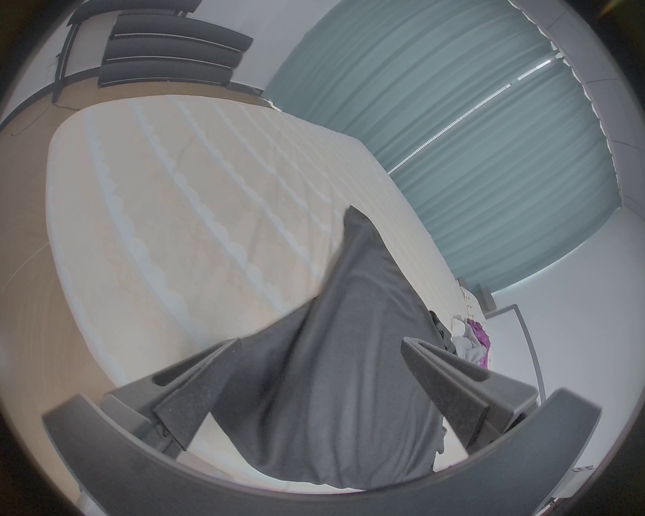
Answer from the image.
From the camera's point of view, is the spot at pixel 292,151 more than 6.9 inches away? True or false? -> true
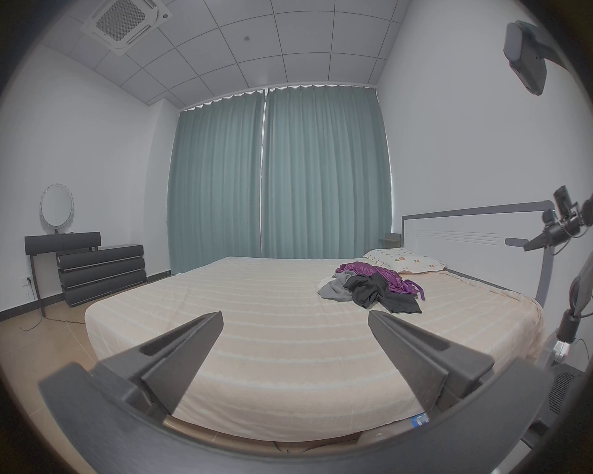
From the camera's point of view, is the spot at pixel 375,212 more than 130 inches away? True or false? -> false
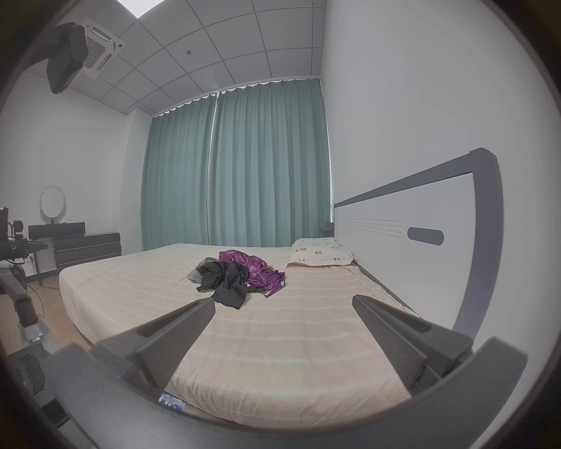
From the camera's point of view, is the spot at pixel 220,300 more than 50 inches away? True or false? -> false
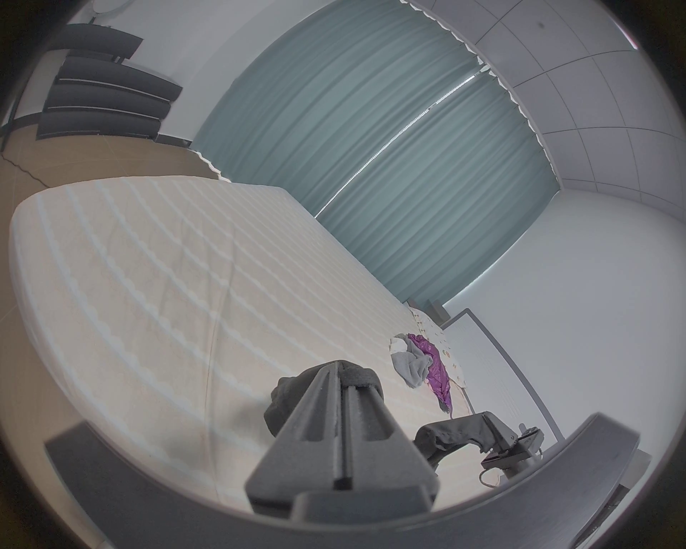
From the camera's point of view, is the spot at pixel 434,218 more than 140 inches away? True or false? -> false
